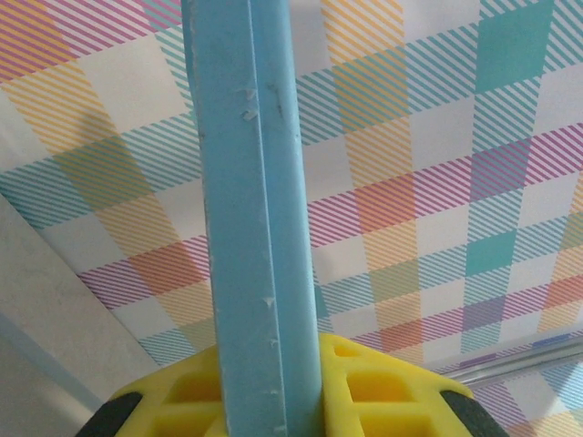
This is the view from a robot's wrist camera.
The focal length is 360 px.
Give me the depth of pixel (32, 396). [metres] 0.216 metres, roughly.
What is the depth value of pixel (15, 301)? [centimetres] 40.8 centimetres from the camera.
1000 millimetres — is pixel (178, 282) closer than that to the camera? Yes
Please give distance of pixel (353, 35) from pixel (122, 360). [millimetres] It comes to 577 millimetres.
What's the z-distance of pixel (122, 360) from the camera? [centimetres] I'd estimate 57.3 centimetres.
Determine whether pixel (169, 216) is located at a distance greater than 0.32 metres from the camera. Yes
